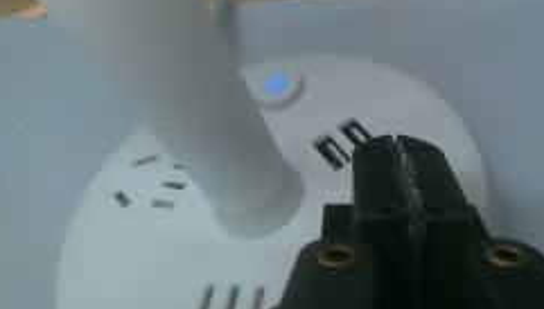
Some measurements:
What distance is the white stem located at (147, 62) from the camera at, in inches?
3.3 inches.
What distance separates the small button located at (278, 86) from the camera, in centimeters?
15.3 centimeters.
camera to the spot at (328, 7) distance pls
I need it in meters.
0.229 meters.
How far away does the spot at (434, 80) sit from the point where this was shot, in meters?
0.178 meters.
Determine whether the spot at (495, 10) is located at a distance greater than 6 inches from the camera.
Yes.
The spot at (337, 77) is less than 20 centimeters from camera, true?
Yes.
